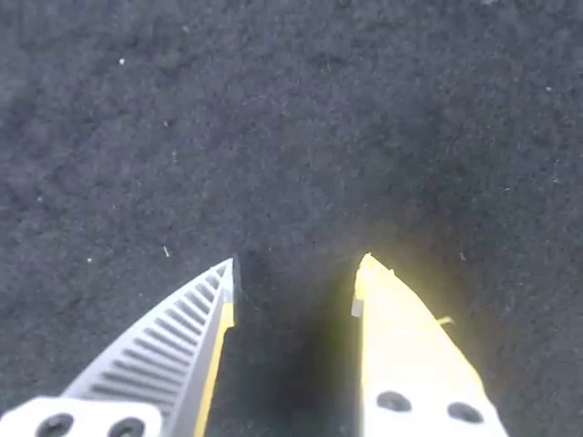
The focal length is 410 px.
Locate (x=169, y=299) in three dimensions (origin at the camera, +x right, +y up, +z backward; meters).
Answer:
(-0.027, -0.021, -0.102)

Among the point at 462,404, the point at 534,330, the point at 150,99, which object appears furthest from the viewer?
the point at 534,330

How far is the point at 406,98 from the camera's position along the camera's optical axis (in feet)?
0.402

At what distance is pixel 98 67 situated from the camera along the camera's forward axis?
109 mm

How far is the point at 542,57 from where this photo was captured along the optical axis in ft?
0.418

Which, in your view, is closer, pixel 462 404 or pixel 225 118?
pixel 462 404

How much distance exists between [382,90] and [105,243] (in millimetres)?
91

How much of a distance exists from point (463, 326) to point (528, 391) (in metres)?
0.040

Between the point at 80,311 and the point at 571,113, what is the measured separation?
0.163 m

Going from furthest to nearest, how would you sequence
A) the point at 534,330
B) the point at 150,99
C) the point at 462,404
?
the point at 534,330, the point at 150,99, the point at 462,404

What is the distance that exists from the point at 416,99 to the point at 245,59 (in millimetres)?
52

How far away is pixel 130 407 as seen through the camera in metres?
0.069

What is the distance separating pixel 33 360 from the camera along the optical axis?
4.76 inches

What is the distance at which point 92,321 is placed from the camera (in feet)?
0.398

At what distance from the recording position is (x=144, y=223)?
0.118m

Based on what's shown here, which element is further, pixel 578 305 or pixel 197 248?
pixel 578 305

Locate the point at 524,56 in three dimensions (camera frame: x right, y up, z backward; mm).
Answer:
(74, 47, -126)

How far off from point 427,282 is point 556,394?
7.2 centimetres

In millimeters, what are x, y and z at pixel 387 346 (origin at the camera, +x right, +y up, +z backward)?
(22, -28, -88)

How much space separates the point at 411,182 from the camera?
0.419 ft

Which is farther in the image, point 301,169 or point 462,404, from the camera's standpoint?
point 301,169

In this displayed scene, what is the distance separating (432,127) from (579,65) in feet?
0.174

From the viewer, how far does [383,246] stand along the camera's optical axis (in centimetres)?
13.0
